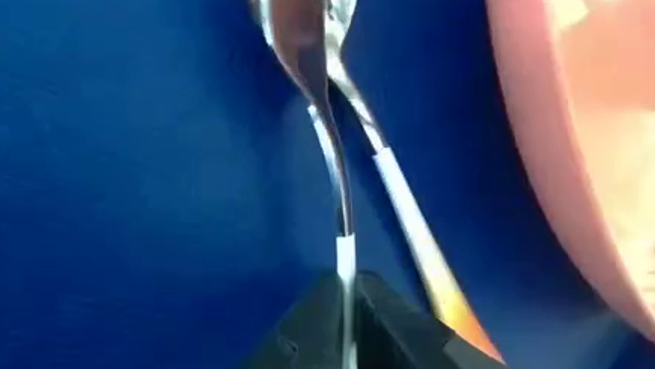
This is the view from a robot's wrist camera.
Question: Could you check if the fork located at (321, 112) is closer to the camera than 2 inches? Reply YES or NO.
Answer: NO

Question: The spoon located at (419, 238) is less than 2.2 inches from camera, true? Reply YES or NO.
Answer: NO

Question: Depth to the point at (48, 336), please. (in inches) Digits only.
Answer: 3

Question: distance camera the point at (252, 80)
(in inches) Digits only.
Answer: 4

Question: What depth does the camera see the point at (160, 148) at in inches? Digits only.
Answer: 4

